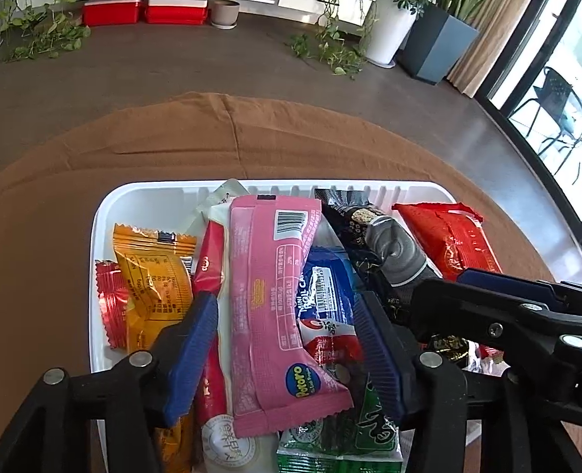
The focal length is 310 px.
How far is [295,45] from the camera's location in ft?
4.81

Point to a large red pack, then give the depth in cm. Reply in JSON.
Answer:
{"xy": [451, 234], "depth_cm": 17.4}

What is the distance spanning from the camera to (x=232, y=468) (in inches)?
3.61

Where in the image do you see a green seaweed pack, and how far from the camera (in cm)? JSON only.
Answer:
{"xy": [340, 441], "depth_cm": 10.3}

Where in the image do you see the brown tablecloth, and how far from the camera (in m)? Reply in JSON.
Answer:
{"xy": [194, 134], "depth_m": 0.235}

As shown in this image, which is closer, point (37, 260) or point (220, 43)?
point (37, 260)

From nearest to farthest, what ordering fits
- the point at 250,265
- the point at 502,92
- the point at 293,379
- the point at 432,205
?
the point at 293,379 → the point at 250,265 → the point at 432,205 → the point at 502,92

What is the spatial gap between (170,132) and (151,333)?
0.588ft

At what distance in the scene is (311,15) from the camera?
1569 millimetres

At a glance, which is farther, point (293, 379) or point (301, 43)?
point (301, 43)

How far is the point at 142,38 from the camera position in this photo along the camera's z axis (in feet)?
3.92

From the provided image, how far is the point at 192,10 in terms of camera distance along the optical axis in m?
1.30

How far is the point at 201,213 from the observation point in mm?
153

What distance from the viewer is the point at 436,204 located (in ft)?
0.66

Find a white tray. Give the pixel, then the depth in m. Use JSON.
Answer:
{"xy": [129, 194], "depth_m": 0.159}

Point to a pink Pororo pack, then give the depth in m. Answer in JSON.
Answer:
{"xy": [267, 300], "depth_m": 0.123}

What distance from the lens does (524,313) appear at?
0.08 metres

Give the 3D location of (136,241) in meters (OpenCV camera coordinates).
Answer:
(-0.063, 0.003, 0.117)

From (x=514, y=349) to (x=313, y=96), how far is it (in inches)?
52.75

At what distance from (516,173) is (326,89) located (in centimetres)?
133.5

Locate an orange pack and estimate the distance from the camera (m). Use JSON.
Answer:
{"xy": [154, 285], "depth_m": 0.109}

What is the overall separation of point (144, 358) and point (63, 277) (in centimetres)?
11.7

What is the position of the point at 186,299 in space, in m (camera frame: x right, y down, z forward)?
(-0.040, 0.024, 0.114)
